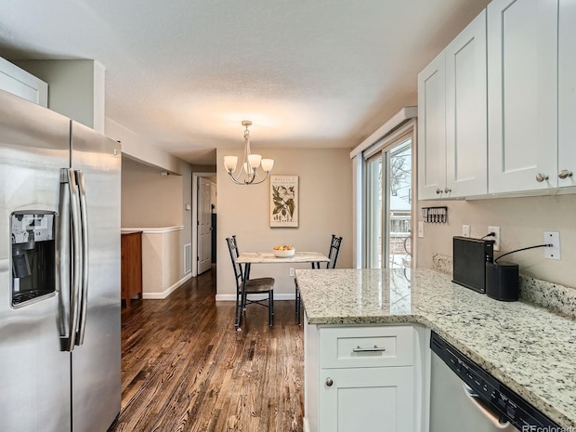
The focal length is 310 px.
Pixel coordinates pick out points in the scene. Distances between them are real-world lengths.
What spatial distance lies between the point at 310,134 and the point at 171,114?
1638mm

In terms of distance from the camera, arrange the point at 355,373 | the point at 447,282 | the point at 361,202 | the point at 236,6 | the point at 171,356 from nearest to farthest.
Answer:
the point at 355,373, the point at 236,6, the point at 447,282, the point at 171,356, the point at 361,202

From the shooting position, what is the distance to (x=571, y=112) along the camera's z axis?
90 centimetres

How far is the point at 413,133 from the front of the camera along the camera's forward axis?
102 inches

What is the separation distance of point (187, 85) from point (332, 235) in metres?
2.83

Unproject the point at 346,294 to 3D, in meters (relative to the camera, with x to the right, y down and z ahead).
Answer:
(0.28, 0.38, 1.51)

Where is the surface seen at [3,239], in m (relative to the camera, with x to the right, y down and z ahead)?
(-0.97, 0.08, 1.06)

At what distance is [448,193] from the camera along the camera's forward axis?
1575 millimetres

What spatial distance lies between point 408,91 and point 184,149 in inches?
131

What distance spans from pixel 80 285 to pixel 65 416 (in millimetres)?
578

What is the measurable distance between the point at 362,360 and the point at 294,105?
2259 millimetres

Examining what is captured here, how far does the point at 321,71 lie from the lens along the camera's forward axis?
2.15 metres

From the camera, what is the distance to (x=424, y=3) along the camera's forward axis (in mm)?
1439

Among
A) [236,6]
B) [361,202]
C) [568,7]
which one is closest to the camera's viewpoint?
[568,7]

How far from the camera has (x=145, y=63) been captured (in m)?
2.01

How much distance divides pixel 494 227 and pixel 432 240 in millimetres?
680

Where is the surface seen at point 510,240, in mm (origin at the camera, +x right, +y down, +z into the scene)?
(1076, 116, 1528)

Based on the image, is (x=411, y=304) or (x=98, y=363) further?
(x=98, y=363)

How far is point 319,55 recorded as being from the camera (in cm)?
193

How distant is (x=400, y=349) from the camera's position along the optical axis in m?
1.22

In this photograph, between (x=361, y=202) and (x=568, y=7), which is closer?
(x=568, y=7)

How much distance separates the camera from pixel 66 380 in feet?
4.55

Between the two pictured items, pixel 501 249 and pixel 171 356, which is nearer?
pixel 501 249
